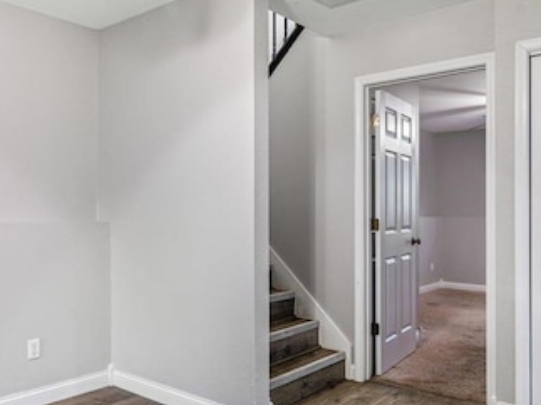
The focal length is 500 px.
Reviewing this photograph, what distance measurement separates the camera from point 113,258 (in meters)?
3.68

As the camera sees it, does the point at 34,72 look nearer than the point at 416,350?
Yes

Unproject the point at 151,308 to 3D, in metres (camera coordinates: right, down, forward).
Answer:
(-0.82, 0.73, 3.40)

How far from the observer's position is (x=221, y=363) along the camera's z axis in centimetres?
297

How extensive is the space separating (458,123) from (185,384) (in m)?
6.11

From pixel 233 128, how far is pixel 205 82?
388mm

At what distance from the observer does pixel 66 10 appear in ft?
11.1

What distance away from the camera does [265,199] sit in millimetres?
2929

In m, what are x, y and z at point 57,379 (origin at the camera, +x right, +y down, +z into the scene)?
(-1.46, 1.22, 3.37)

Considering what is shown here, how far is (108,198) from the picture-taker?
12.2 ft

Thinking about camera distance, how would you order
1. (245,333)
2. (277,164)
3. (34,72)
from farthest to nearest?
1. (277,164)
2. (34,72)
3. (245,333)

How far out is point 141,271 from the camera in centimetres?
348

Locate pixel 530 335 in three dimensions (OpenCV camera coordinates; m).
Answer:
(1.51, 0.78, 2.92)

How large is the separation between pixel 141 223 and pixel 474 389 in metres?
2.61

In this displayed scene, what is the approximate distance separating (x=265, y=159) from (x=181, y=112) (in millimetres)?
696

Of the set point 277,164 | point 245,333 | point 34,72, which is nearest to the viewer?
point 245,333

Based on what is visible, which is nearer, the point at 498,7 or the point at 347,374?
the point at 498,7

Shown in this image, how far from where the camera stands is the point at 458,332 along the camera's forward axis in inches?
206

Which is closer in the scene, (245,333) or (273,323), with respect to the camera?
(245,333)

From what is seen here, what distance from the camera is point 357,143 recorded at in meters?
3.72

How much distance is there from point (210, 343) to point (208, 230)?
0.70m

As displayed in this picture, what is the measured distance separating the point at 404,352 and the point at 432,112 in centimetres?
371

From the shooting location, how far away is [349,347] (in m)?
3.73
